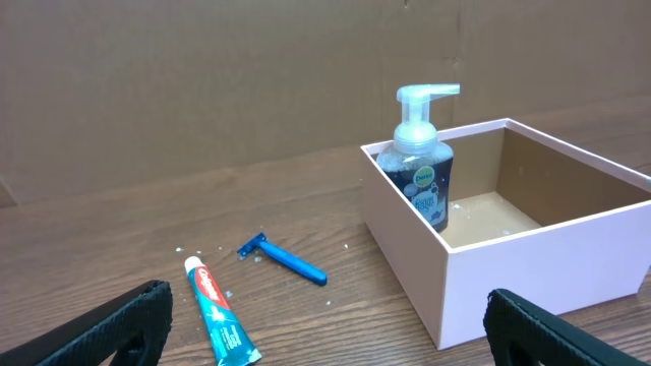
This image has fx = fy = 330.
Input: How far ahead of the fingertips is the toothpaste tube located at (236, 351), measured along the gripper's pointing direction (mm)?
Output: Approximately 108 millimeters.
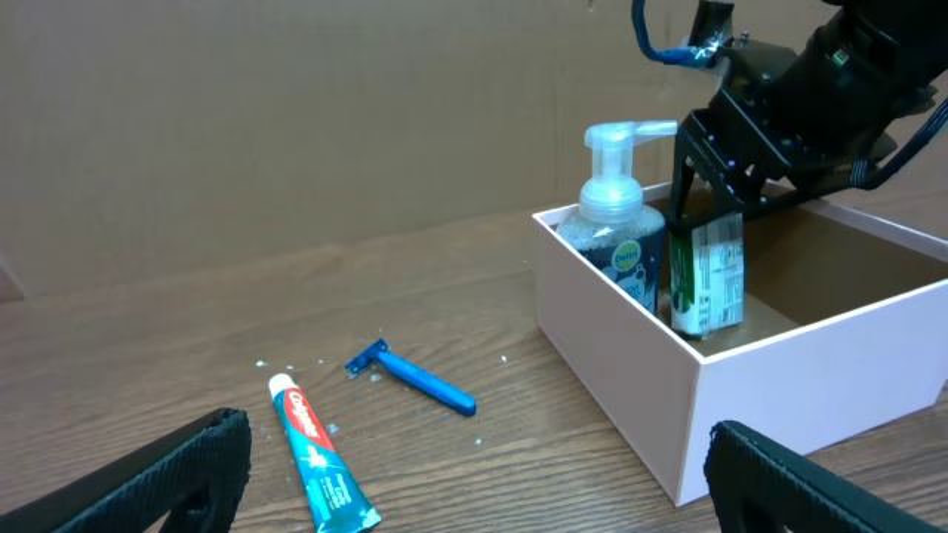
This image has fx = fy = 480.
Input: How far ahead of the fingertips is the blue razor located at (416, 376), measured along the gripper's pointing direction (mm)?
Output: Approximately 210 millimeters.
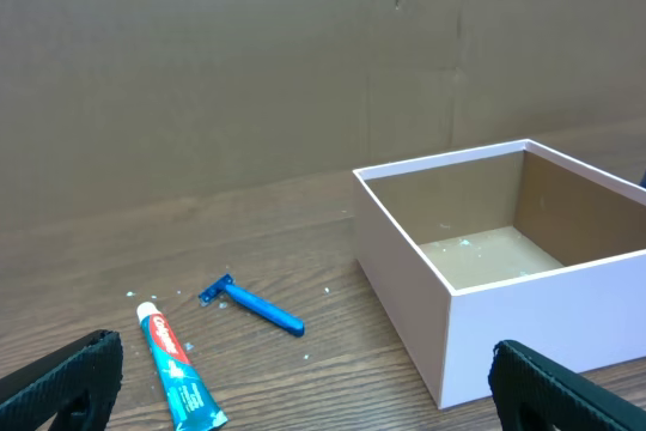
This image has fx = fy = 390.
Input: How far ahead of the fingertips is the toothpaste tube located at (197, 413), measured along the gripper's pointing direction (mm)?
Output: Approximately 108 millimeters.
